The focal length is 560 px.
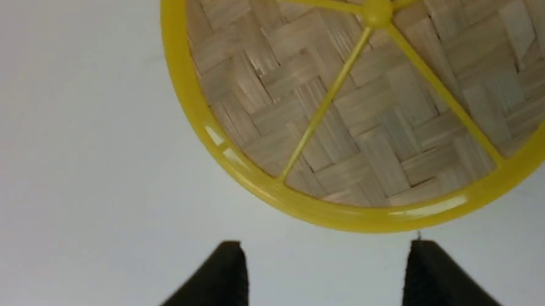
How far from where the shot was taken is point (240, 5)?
274 millimetres

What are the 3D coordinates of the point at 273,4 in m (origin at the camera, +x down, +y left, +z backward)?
(-0.072, 0.000, -0.269)

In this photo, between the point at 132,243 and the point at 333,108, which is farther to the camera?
the point at 132,243

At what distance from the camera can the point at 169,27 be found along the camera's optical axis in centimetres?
29.0

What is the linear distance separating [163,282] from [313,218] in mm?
102

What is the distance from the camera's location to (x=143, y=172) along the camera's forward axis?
0.32 meters

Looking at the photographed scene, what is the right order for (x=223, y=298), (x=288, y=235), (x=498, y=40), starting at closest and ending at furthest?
(x=223, y=298) < (x=498, y=40) < (x=288, y=235)

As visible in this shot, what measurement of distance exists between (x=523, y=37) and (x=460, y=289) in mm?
200

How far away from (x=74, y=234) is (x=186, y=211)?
68mm

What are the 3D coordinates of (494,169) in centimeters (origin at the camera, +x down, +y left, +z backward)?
(0.8, -11.2, -27.3)

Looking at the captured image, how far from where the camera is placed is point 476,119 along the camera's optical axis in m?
0.26

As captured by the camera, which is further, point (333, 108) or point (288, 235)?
point (288, 235)

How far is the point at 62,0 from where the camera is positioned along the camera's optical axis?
1.027 feet

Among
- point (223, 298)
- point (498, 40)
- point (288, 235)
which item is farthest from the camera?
point (288, 235)

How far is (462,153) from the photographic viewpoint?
0.884ft

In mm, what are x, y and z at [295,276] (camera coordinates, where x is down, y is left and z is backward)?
(70, -13, -318)

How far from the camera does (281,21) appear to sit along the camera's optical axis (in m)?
0.27

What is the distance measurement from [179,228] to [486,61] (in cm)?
18.9

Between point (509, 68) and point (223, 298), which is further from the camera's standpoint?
point (509, 68)

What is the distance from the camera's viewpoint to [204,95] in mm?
289

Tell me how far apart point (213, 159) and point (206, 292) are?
0.736ft

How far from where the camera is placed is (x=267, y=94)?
278mm

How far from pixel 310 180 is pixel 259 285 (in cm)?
7.7
